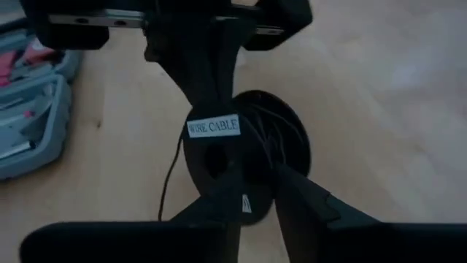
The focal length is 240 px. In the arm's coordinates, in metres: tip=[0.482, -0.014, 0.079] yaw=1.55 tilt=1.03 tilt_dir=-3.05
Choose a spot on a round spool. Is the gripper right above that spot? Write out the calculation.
Round spool: at (211, 152)
Where the gripper would land: (258, 175)
Offset right in the image ~ -0.024 m
Offset up in the image ~ 0.017 m
Image right, in the arm's axes = (cos(yaw), sin(yaw)) = (cos(1.55), sin(1.55)) = (0.021, 1.000)
Image up, in the arm's axes = (-sin(yaw), cos(yaw)) = (-1.000, 0.021)
Move = offset right * image right + offset up * image up = -0.024 * (0.021, 1.000) + 0.017 * (-1.000, 0.021) = (-0.018, -0.024) m
New position = tip + move = (0.482, -0.014) + (-0.018, -0.024) = (0.464, -0.038) m
Length of the move = sqrt((-0.018)**2 + (-0.024)**2) = 0.030 m
Lined up (within 0.02 m)? 0.030 >= 0.02, so no
